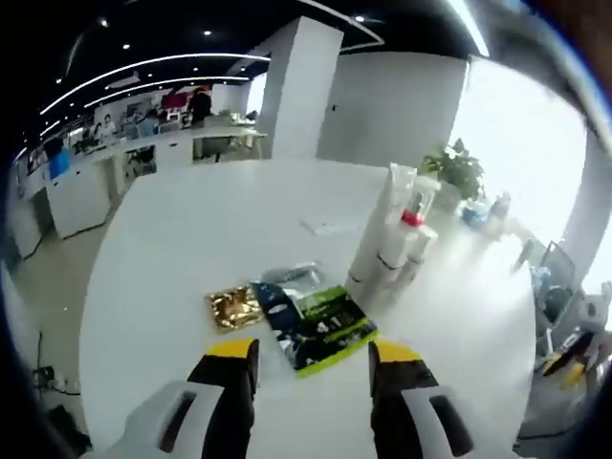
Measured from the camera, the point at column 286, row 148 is 235.1 cm away.
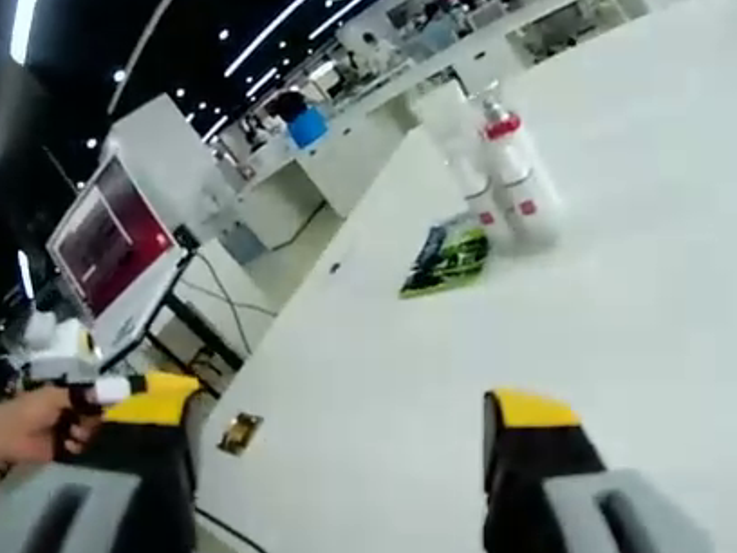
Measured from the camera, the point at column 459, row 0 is 370.2 cm away.
